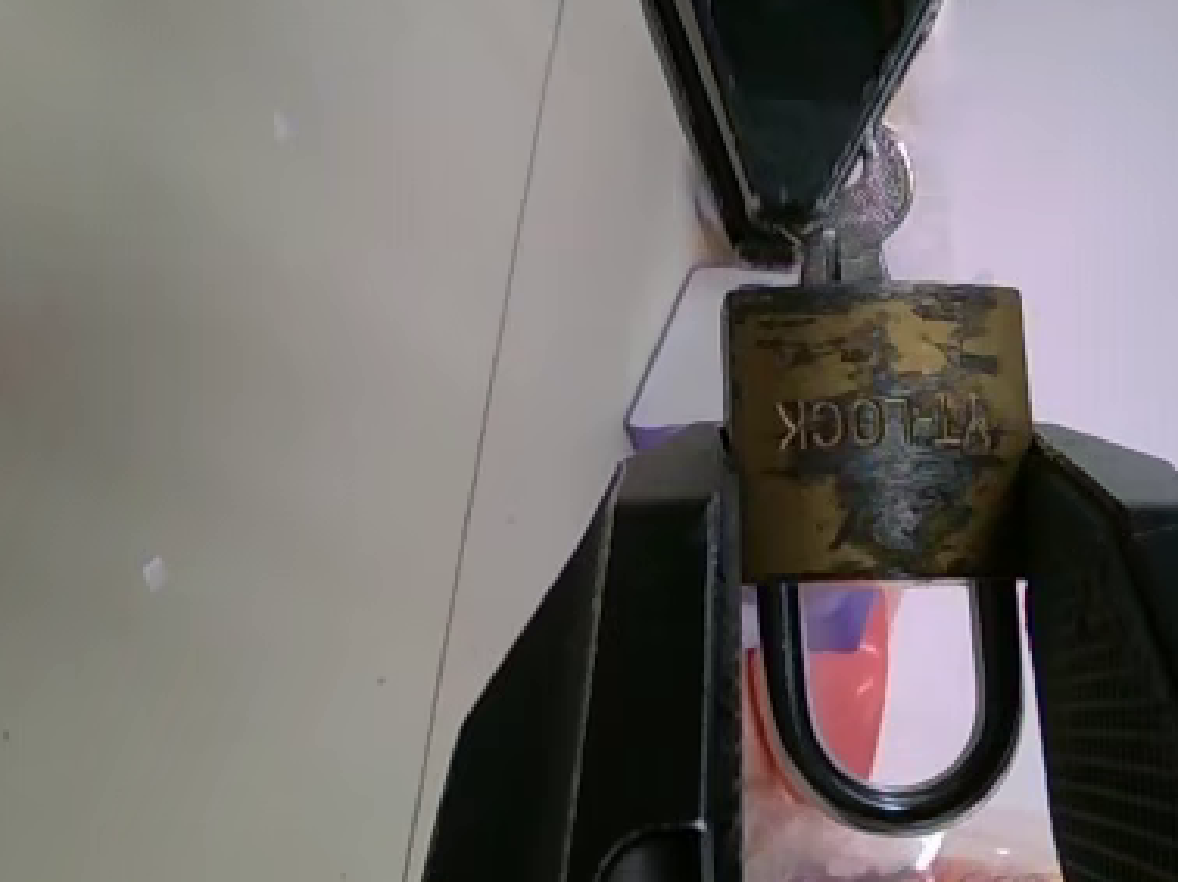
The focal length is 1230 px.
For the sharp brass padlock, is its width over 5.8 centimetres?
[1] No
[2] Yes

[1] No

